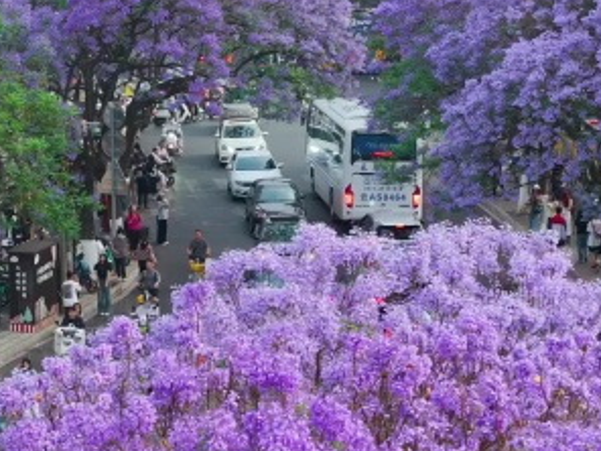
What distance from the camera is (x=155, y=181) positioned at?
69586 mm

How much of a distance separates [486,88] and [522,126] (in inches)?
45.2

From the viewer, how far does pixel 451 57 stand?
2219 inches

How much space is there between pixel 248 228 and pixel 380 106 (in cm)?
713

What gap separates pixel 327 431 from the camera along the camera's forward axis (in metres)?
25.2

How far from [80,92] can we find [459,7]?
35.7 ft

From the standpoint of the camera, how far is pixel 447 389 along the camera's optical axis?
27.0m

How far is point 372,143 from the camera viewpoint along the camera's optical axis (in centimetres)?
6583

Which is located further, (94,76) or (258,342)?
(94,76)

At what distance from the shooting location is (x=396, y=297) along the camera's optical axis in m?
31.4

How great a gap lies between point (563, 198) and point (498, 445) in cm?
3699

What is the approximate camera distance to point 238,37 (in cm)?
6291

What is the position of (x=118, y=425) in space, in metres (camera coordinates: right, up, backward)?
(-1.67, -1.84, -25.73)

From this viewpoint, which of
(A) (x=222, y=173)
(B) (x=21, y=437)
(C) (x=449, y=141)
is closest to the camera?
(B) (x=21, y=437)

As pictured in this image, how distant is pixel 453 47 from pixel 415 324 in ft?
92.0

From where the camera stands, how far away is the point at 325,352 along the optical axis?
27.8 metres

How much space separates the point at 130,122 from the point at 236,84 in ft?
8.42

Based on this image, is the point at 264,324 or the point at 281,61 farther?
the point at 281,61

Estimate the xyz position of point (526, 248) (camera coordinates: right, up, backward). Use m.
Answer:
(2.70, -0.28, -33.35)

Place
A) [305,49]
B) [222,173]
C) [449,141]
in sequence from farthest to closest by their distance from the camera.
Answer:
[222,173]
[305,49]
[449,141]

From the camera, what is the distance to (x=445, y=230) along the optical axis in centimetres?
3349

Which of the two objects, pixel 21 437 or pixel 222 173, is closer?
pixel 21 437

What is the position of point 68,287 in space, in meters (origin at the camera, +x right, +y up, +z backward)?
(-4.66, -1.24, -55.93)
